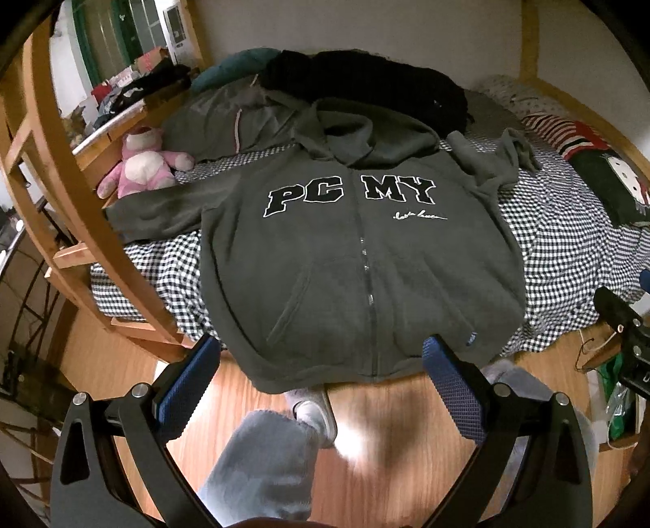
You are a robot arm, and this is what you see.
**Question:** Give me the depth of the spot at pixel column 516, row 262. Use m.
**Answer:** It's 0.329 m away.

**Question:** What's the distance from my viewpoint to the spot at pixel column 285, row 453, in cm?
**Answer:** The depth is 35.0 cm.

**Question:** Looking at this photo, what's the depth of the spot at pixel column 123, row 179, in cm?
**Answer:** Close to 50.5 cm.

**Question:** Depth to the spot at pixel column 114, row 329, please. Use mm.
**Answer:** The depth is 468 mm.

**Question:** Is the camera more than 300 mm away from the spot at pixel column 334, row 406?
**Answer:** Yep

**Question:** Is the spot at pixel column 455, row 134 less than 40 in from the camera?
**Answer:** Yep

